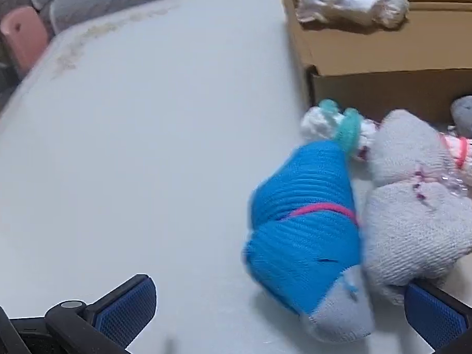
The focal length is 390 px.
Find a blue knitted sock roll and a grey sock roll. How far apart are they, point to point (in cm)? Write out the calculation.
Blue knitted sock roll: pixel (305, 230), depth ≈ 14.4 cm
Grey sock roll: pixel (418, 206), depth ≈ 15.0 cm
Difference in the image plane ≈ 4.7 cm
Depth difference = 15.0 - 14.4 = 0.6 cm
Straight-line distance = √(difference in the image plane² + depth difference²) = √(4.7² + 0.6²) = 4.7 cm
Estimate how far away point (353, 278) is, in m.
0.139
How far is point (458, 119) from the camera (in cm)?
23.7
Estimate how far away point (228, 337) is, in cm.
17.0
